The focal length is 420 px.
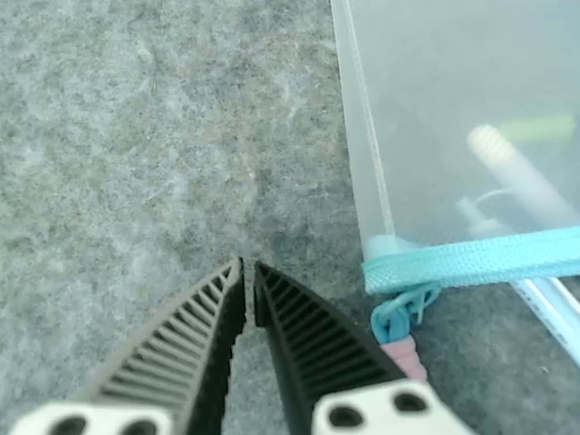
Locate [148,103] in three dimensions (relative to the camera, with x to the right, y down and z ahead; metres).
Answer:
(-0.057, -0.046, 0.168)

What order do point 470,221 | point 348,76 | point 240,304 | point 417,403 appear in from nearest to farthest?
point 417,403 < point 240,304 < point 470,221 < point 348,76

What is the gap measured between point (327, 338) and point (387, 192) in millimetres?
72

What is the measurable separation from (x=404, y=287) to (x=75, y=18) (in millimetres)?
177

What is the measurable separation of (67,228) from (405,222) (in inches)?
4.87

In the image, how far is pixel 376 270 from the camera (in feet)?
0.44

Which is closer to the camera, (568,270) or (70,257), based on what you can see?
(568,270)

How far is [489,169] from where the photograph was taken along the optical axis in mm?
154

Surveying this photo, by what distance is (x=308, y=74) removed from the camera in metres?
0.17

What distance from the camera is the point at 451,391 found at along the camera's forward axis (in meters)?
0.13

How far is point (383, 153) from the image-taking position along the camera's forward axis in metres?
0.16

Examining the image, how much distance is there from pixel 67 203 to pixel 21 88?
0.06 meters

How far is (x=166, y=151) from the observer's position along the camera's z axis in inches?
6.37

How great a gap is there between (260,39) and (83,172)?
8.9cm

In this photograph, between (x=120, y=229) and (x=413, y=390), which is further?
(x=120, y=229)

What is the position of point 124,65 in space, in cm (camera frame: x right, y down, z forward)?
(-6.9, -6.3, 17.4)

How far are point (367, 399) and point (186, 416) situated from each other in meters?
0.03

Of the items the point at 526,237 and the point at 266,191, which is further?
the point at 266,191

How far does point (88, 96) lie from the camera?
0.558 ft

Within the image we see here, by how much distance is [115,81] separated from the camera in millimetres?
172

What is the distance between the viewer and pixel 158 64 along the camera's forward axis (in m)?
0.17

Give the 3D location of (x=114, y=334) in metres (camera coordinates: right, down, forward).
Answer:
(-0.060, 0.040, 0.144)

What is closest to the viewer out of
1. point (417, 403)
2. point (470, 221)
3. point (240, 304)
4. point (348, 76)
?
point (417, 403)
